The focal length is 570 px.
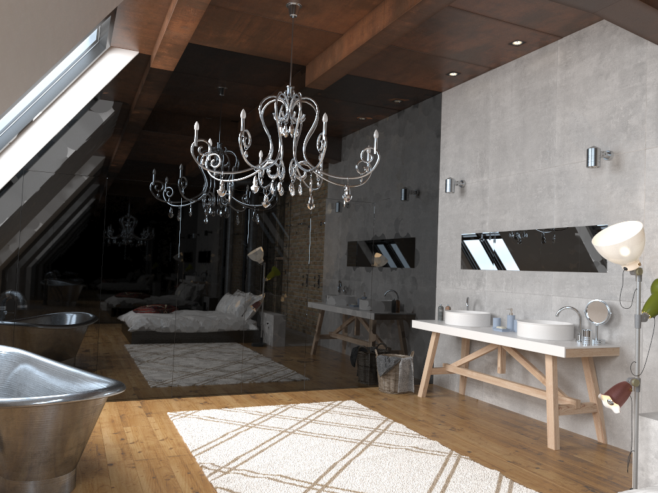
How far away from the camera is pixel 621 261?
3.01 meters

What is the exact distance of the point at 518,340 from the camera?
451 cm

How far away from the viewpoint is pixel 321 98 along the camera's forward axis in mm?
5989

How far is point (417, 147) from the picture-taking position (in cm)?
647

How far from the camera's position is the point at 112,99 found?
5139 millimetres

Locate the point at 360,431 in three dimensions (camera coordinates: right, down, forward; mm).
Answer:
(241, 1434, 4407)

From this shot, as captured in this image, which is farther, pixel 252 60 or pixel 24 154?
pixel 252 60

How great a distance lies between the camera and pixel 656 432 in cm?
313

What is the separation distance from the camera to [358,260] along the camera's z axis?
241 inches

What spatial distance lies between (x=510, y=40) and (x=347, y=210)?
2.27m

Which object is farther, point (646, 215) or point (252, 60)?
point (252, 60)

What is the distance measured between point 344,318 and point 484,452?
7.62 feet

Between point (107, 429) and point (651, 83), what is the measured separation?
15.7 feet

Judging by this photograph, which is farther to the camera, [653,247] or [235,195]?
[235,195]

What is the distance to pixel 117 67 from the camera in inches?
202

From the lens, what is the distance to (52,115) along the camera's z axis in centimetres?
490

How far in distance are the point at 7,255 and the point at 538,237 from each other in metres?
4.59

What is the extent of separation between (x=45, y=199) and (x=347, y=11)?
9.89 ft

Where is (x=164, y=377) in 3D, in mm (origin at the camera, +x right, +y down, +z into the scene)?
(-1525, 1210, 5273)

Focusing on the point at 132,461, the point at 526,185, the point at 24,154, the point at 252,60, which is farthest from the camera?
the point at 252,60

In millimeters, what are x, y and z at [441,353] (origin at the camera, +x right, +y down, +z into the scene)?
(1254, 1197, 6373)

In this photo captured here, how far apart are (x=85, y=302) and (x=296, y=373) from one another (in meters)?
2.13

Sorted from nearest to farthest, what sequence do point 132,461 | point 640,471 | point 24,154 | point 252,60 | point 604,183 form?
1. point 640,471
2. point 132,461
3. point 604,183
4. point 24,154
5. point 252,60
